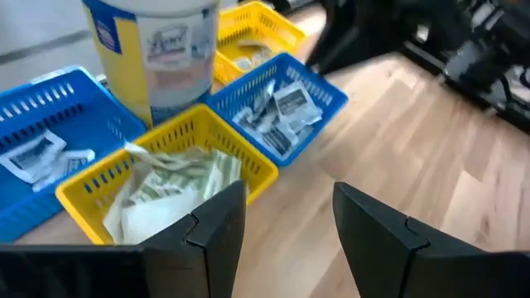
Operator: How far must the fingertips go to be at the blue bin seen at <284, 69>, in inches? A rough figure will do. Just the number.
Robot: 12
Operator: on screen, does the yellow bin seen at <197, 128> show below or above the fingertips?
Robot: above
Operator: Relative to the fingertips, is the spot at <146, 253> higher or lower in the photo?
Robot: lower
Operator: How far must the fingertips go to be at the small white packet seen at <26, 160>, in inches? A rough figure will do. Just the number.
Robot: 11
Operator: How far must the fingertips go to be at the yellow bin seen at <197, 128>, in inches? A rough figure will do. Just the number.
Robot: 8
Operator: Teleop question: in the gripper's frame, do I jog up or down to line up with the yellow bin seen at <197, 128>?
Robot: down
